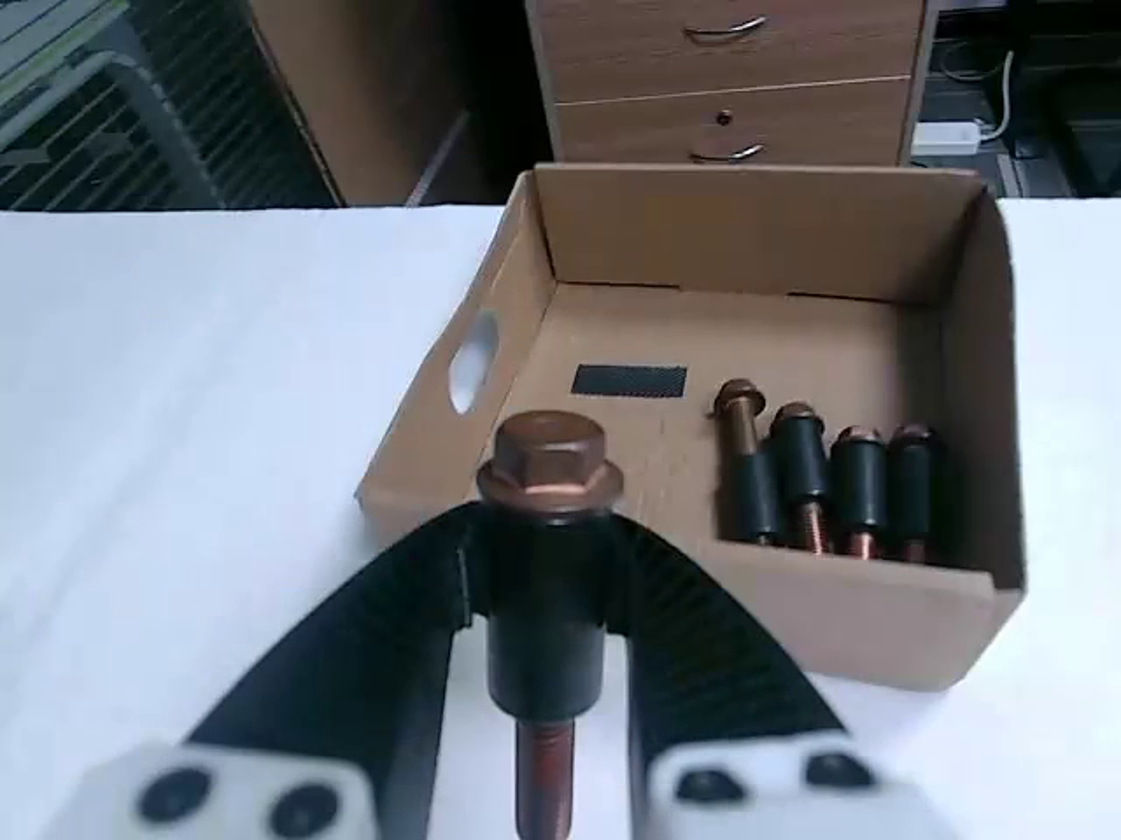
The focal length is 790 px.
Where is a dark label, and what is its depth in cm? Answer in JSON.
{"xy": [631, 378], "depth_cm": 35.3}
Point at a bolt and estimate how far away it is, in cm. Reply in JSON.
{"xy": [549, 461], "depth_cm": 11.5}
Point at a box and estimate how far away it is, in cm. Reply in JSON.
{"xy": [874, 622], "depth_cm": 22.2}
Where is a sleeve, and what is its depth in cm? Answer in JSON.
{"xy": [545, 611], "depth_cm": 12.2}
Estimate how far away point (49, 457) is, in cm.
39.0
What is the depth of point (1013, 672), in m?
0.25
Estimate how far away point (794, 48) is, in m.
1.05
